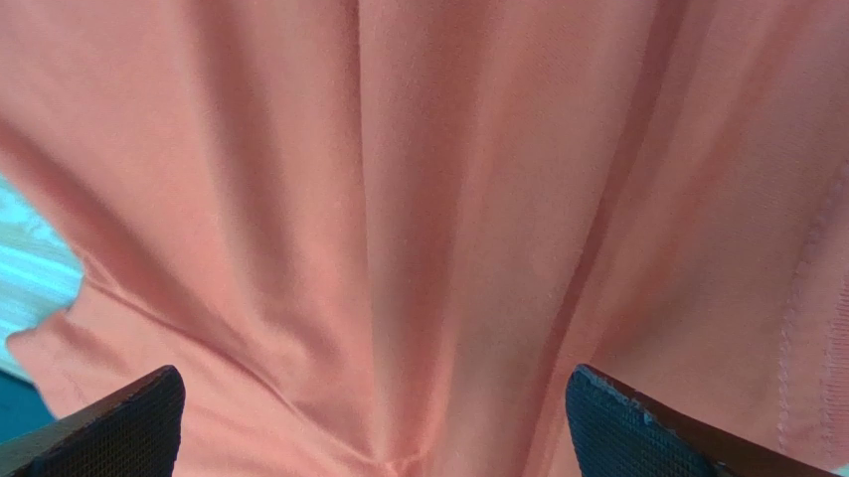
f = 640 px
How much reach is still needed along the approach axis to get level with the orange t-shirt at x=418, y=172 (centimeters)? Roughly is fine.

Around 5 cm forward.

